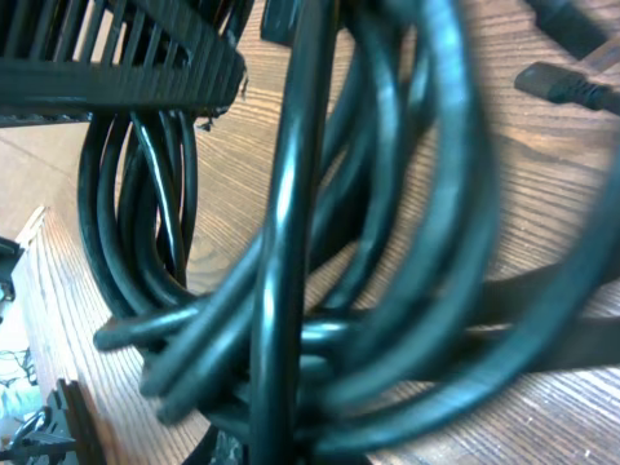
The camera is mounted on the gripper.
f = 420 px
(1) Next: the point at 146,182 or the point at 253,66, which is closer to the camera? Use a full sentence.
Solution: In the depth comparison of the point at 146,182 and the point at 253,66, the closer one is the point at 146,182.
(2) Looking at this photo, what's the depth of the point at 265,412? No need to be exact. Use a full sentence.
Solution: The camera is separated from the point at 265,412 by 6 centimeters.
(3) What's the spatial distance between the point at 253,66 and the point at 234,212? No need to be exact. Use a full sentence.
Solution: The point at 234,212 lies at a distance from the point at 253,66 of about 19 centimeters.
